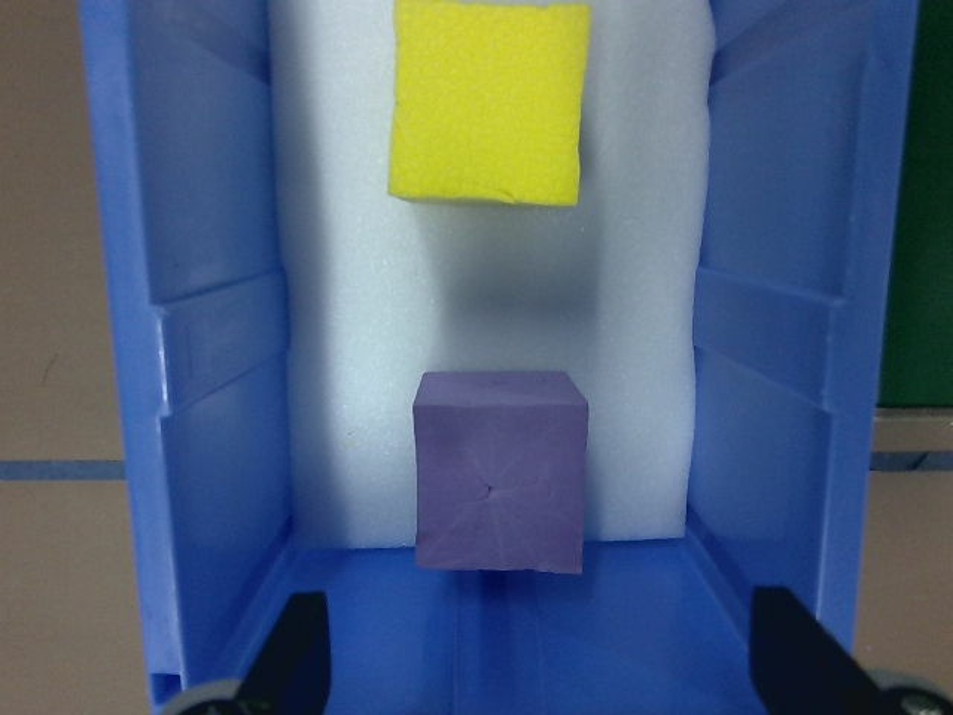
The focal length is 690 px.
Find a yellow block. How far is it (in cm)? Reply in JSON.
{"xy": [487, 100], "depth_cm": 21.0}
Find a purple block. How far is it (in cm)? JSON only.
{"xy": [499, 471], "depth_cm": 23.2}
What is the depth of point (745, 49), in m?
0.239
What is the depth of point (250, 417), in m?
0.248
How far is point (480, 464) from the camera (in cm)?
23.2
